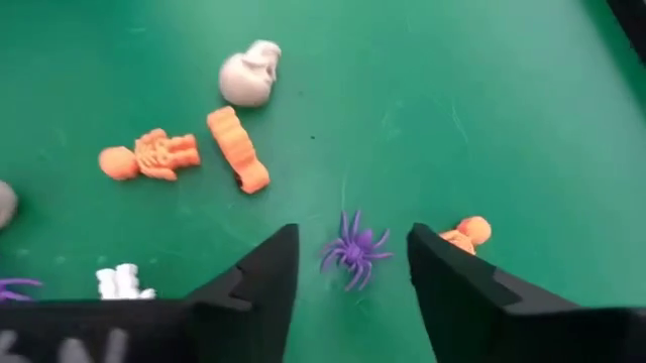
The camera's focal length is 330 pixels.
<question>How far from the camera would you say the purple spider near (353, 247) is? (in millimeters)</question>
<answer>approximately 142 millimeters</answer>
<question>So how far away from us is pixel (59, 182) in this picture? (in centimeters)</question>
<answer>approximately 13.3 centimeters</answer>
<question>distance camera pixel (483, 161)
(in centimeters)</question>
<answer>approximately 16.6 centimeters</answer>
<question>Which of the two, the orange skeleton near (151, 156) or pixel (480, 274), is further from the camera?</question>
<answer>the orange skeleton near (151, 156)</answer>
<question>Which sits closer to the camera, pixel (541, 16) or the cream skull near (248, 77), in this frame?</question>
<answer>the cream skull near (248, 77)</answer>
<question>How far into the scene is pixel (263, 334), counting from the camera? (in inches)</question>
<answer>approximately 2.6 inches</answer>
